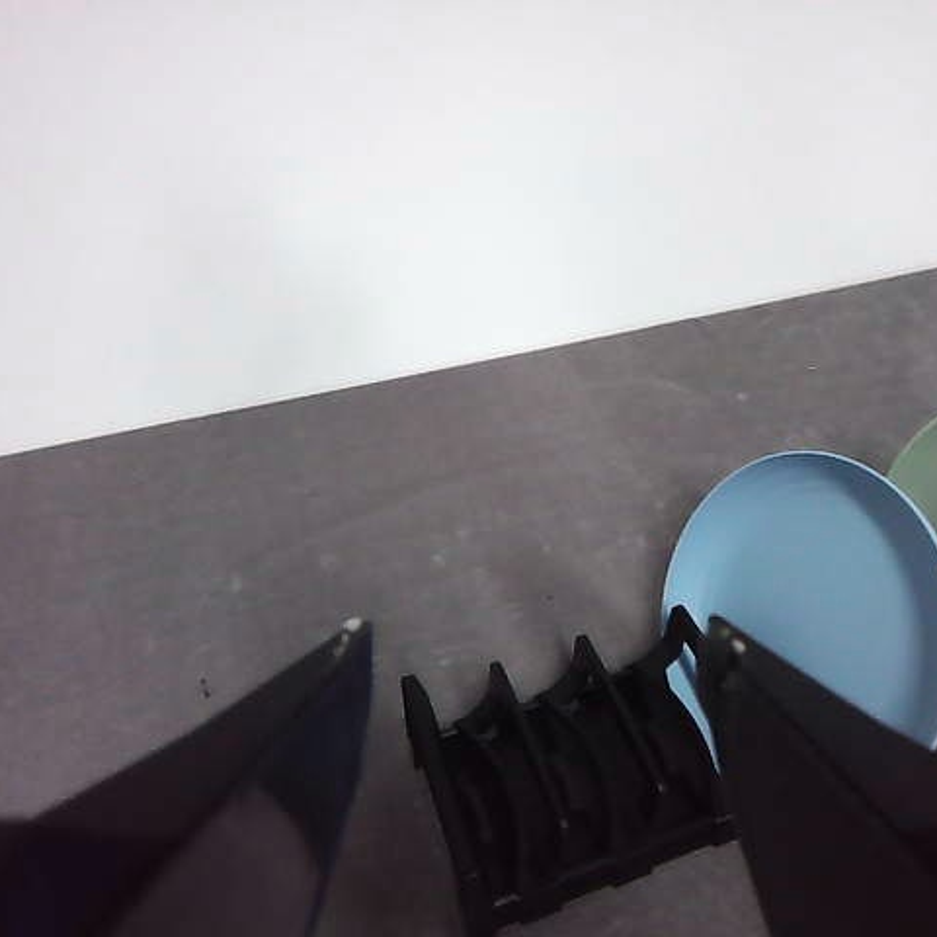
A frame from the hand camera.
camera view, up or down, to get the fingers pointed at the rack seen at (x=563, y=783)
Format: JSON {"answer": "down"}
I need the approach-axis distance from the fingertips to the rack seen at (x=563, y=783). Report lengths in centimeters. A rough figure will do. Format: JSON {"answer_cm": 30}
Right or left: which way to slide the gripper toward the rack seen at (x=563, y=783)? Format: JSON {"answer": "right"}
